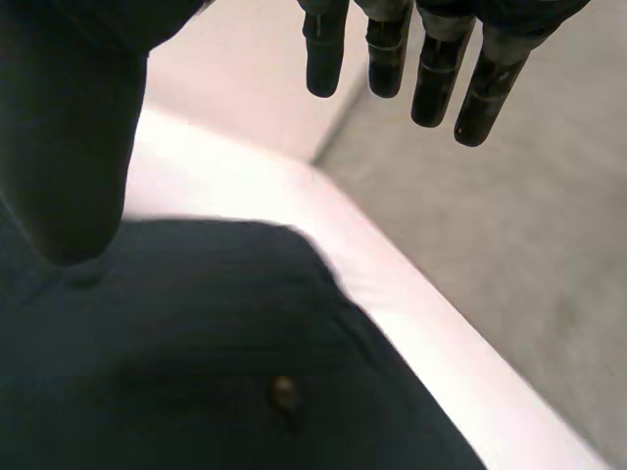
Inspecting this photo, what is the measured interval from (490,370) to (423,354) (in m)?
0.13

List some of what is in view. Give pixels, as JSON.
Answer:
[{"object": "small round brown button", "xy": [283, 389]}]

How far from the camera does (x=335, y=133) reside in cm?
90.8

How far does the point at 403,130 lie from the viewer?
2.501 feet

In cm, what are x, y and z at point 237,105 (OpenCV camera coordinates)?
(-14.4, -25.1, 76.5)

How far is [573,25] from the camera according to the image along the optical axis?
55.9 centimetres

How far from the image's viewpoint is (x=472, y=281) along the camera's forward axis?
608mm

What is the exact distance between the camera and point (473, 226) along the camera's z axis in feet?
2.04

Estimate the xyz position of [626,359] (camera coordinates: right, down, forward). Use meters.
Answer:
(0.376, 0.152, 0.455)

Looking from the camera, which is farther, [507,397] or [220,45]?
[220,45]

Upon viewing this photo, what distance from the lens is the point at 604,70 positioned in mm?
521

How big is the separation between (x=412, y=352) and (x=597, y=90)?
0.44 metres

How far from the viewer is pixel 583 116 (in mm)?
531

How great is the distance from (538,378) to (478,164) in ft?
1.08

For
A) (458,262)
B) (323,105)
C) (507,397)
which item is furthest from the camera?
(323,105)

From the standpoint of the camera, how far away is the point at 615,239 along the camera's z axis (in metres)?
0.48

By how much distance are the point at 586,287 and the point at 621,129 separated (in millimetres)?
210

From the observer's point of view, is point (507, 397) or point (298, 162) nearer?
point (507, 397)
